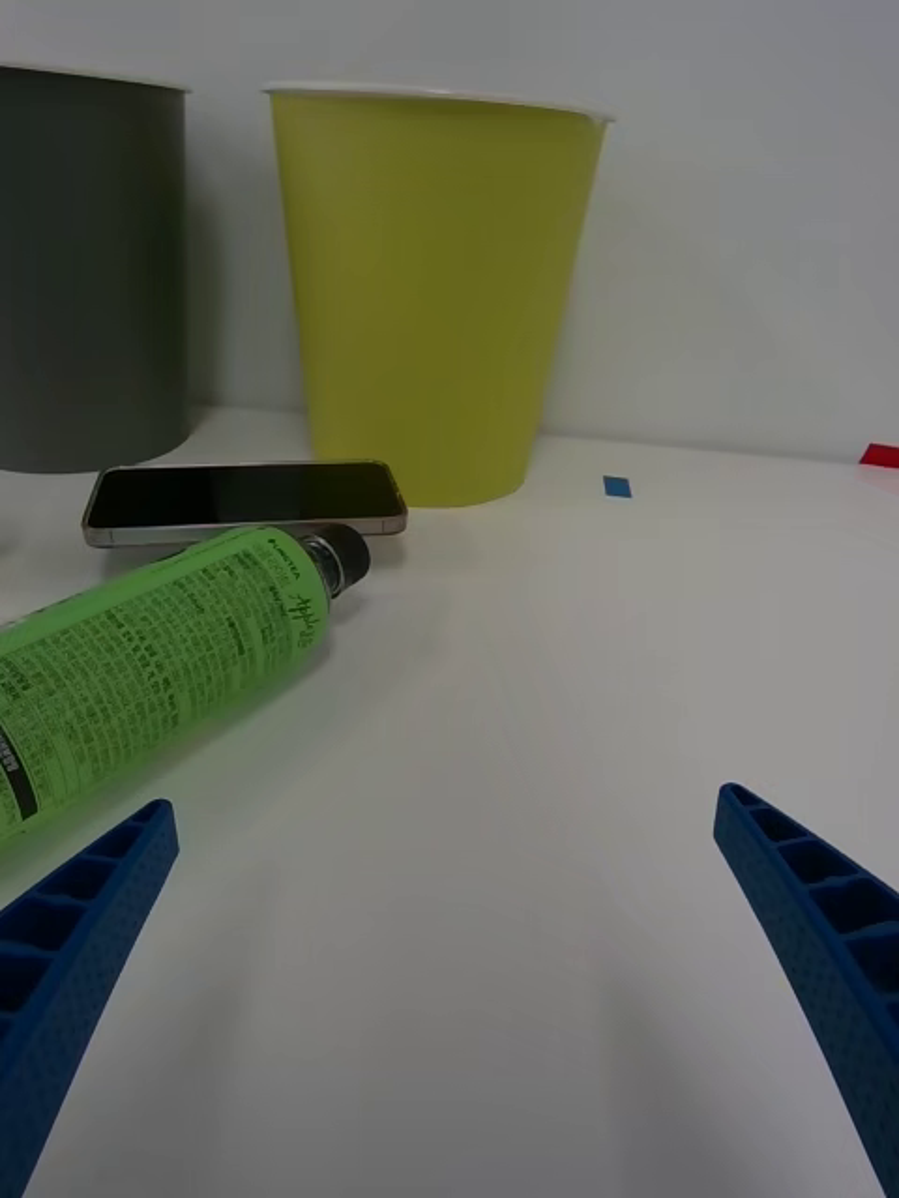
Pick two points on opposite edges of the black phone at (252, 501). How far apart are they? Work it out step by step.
True span ≈ 16.1 cm
Opposite edges: (85, 509), (400, 495)
Span in pixels = √((400 - 85)² + (509 - 495)²) = 315 px
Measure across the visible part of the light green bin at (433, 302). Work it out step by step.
True span ≈ 17.0 cm
Opposite edges: (293, 288), (563, 316)
Span in pixels = √((563 - 293)² + (316 - 288)²) = 271 px
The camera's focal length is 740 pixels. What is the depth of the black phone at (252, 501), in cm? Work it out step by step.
Depth = focal length · true span / span in pixels = 740 · 16.1 / 315 = 37.8 cm
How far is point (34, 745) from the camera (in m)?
0.22
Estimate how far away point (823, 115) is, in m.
0.50
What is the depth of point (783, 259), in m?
0.55
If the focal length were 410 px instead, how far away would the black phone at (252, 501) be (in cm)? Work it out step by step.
Depth = focal length · true span / span in pixels = 410 · 16.1 / 315 = 21.0 cm
